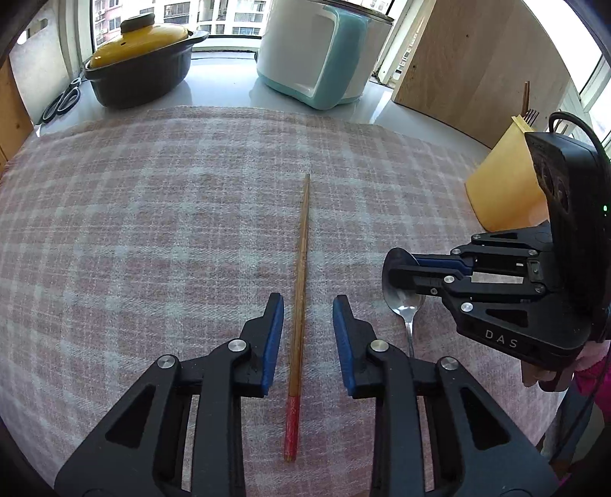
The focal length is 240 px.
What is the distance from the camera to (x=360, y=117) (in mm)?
291

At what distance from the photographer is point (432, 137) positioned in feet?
1.095

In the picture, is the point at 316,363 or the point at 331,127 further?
the point at 331,127

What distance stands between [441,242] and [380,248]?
82mm

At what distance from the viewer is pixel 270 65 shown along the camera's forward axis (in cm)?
24.2

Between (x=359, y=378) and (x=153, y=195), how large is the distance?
190 mm

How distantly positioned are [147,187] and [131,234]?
0.045 meters

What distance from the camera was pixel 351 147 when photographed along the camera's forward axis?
246mm

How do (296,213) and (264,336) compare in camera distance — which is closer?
(264,336)

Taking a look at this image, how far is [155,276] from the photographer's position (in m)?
0.136

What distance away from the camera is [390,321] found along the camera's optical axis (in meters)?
0.163

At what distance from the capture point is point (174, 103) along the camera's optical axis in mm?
224

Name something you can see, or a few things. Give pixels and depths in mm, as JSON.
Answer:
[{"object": "pink checked cloth", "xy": [153, 214], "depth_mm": 154}, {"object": "desk", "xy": [229, 88], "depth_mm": 261}, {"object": "pot", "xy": [141, 73], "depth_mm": 168}, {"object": "yellow holder", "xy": [504, 184], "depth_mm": 206}]

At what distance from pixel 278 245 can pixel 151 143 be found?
0.556 feet

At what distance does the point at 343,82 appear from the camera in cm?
20.6

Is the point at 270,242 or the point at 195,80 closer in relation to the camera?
the point at 270,242

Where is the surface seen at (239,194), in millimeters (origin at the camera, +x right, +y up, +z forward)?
(-53, 37, 181)

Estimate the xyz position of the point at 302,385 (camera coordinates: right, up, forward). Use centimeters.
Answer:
(-0.3, -9.1, 12.9)
